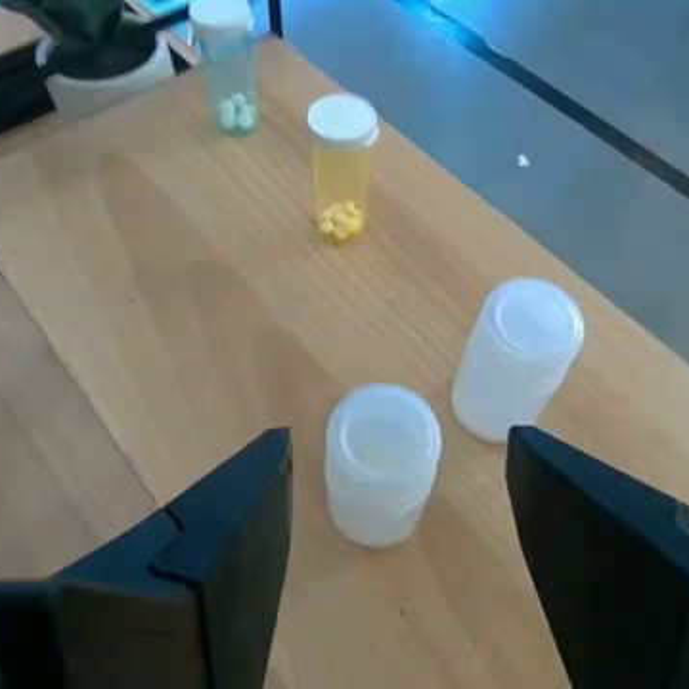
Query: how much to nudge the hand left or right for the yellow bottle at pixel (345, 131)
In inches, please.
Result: Estimate: 0.5 in to the left.
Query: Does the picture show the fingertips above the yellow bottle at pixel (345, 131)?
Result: No.
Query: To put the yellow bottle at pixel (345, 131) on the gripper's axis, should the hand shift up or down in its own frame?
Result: It's up.
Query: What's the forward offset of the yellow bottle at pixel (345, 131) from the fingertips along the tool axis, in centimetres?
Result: 14.8 cm from the fingertips.
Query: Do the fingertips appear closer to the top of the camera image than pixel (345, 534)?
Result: Yes.
